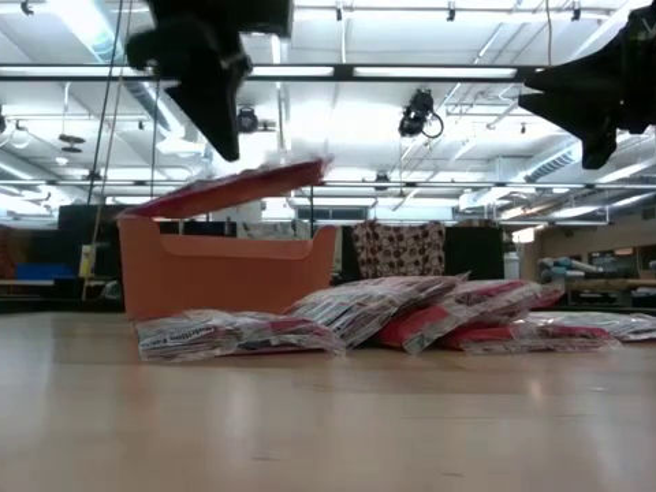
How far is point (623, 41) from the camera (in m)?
0.359
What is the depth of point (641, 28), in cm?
39.5
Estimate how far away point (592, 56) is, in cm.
38.0
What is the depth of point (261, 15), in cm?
33.4
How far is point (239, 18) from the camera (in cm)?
33.5
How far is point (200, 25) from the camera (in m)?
0.275
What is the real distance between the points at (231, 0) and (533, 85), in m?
0.273
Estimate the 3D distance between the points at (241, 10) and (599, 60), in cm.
30.4
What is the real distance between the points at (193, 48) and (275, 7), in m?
0.091
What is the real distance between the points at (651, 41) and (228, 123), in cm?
33.1
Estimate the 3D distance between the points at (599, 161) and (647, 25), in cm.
12.4
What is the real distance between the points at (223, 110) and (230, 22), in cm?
6.5
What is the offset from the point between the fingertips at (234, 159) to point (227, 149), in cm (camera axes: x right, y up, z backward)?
-0.5, 0.6, 0.9
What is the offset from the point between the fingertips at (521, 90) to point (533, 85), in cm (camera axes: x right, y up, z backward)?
0.0, -0.3, 2.2
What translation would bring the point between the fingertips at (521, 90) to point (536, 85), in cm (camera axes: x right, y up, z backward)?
0.1, -0.3, 2.3
